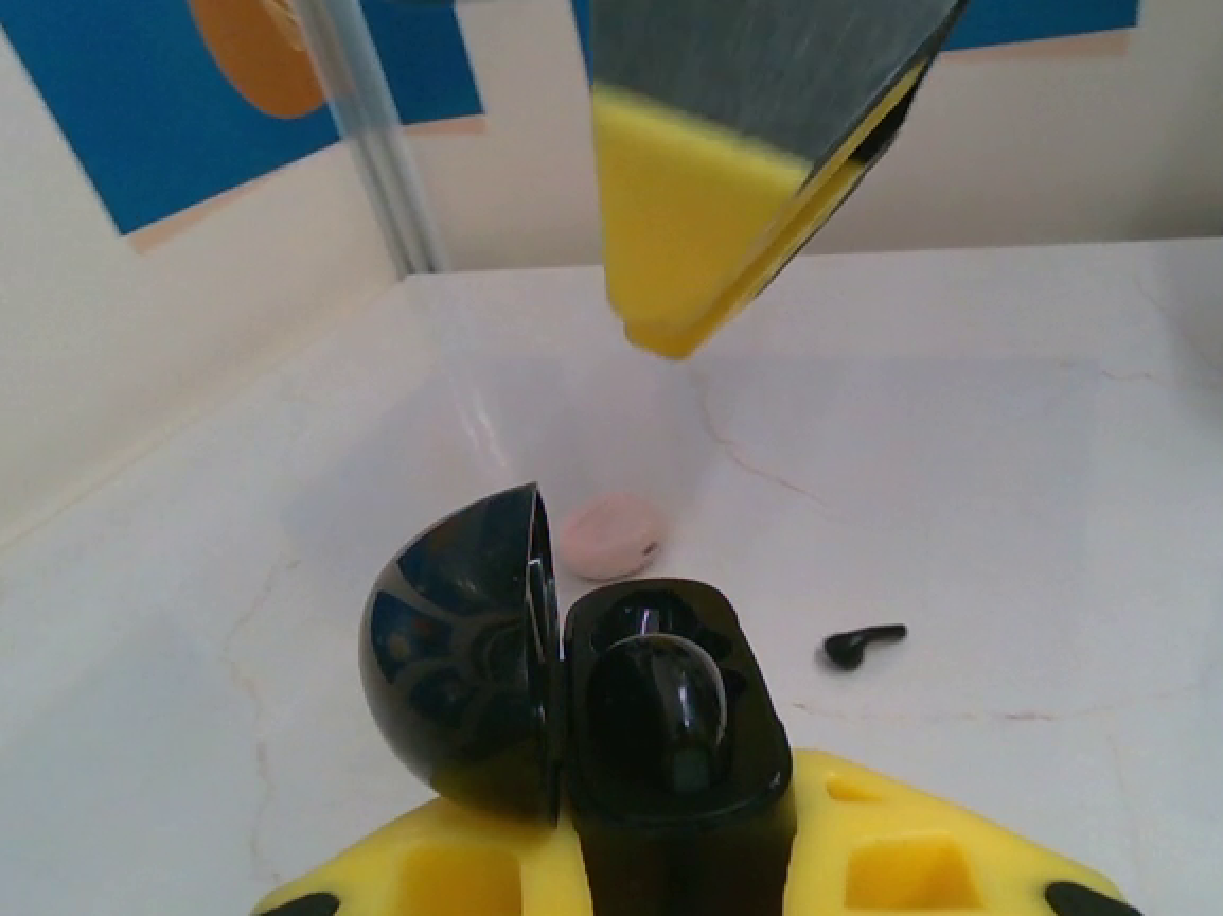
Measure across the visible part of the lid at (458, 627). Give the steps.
True size ≈ 2.7 cm
Opposite edges: (453, 515), (467, 801)
Size in pixels = √((467 − 453)² + (801 − 515)²) = 286 px
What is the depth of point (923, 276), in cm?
58.6
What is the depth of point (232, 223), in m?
0.678
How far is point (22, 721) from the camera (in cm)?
37.3
